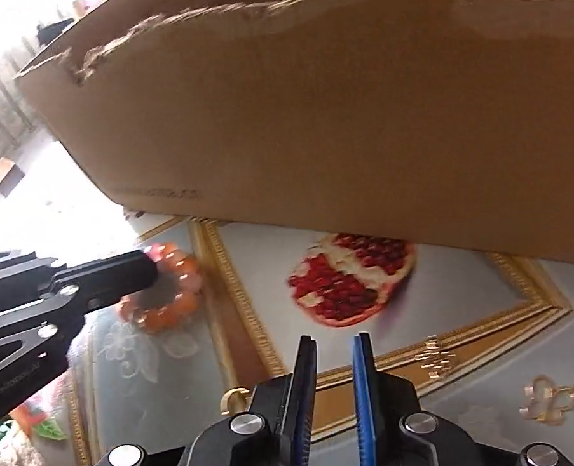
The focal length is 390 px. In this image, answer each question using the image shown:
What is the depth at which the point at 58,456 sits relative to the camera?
158 millimetres

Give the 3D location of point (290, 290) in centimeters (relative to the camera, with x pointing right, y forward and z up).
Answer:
(0.2, 17.4, -2.6)

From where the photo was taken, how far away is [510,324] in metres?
0.130

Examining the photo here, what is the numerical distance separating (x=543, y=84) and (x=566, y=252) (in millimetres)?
85

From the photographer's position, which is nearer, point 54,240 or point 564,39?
point 564,39

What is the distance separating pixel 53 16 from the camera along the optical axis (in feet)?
6.101

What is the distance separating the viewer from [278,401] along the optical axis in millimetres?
93

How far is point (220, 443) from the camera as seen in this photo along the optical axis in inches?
2.91

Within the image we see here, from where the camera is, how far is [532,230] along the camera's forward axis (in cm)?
12.6

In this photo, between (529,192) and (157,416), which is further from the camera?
(157,416)

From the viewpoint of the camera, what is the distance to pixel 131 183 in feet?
0.705

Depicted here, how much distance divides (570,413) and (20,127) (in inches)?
103.11

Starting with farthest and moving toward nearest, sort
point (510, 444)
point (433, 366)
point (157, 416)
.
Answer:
1. point (157, 416)
2. point (433, 366)
3. point (510, 444)

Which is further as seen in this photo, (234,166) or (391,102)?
(234,166)

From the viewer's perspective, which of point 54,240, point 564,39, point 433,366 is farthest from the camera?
point 54,240

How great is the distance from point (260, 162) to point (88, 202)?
0.193m

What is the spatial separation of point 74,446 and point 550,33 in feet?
0.819

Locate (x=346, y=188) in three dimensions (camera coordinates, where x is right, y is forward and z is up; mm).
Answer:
(23, 151, 17)

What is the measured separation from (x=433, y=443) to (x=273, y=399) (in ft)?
0.141

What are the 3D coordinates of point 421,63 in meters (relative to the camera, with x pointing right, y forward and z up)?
(0.033, 0.089, 0.044)

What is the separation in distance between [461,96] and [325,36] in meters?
0.039

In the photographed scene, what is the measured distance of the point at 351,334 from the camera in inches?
5.99

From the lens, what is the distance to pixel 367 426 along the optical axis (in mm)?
77
